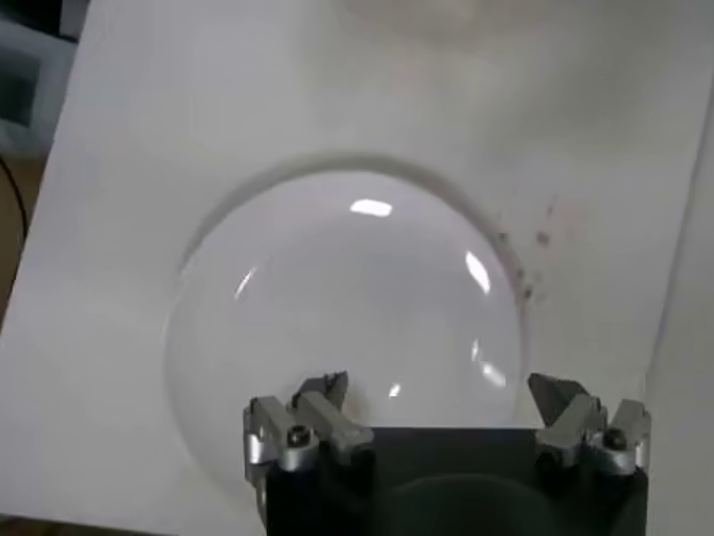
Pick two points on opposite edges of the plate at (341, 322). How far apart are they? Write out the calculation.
Actual span ≈ 32.4 cm
Opposite edges: (166, 345), (508, 280)
Span in pixels = √((508 − 166)² + (345 − 280)²) = 348 px
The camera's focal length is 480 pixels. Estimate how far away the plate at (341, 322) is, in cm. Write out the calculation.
Distance from the camera = focal length × actual span ÷ span in pixels = 480 × 32.4 ÷ 348 = 44.7 cm
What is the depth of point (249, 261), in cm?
43.4
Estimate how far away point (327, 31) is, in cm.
45.9
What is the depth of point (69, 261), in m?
0.421
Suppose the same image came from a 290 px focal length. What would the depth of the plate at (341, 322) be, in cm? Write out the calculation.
Distance from the camera = focal length × actual span ÷ span in pixels = 290 × 32.4 ÷ 348 = 27.0 cm
